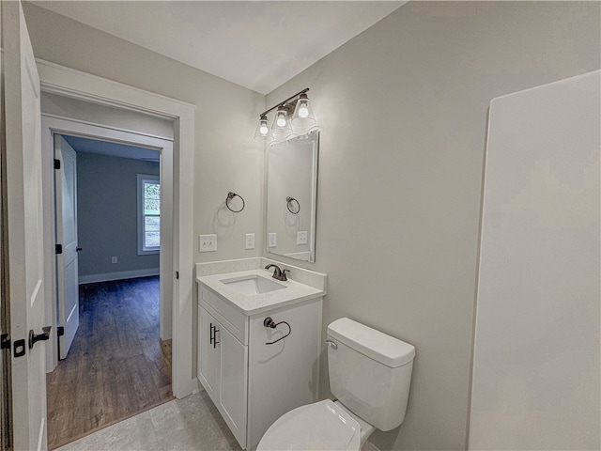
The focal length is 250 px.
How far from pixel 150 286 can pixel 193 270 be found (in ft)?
11.1

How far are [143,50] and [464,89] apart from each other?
73.4 inches

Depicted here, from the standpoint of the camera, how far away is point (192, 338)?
1.89 m

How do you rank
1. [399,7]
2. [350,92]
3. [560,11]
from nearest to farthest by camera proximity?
[560,11], [399,7], [350,92]

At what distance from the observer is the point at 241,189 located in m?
2.05

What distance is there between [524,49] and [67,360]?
3.62 metres

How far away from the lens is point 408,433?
1202 mm

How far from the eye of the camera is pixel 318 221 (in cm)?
167

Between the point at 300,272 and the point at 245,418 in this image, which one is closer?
the point at 245,418

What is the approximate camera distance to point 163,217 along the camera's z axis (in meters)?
2.52

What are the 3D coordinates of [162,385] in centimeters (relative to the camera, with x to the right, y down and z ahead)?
(-108, 126, 196)

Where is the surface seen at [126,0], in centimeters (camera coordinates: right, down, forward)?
(-87, -113, 125)

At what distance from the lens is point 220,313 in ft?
5.09

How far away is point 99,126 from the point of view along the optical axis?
215 centimetres

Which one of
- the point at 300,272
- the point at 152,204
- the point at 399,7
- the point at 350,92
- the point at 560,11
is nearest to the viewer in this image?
the point at 560,11

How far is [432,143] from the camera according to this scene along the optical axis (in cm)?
111

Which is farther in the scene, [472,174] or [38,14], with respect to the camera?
[38,14]

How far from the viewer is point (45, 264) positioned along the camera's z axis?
1978 mm

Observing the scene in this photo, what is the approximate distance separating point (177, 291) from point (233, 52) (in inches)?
66.4

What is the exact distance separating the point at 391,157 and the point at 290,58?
1.01 metres

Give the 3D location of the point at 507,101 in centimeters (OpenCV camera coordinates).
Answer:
(70, -42, 85)

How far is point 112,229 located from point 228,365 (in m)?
4.62

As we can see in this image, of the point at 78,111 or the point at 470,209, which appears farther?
the point at 78,111
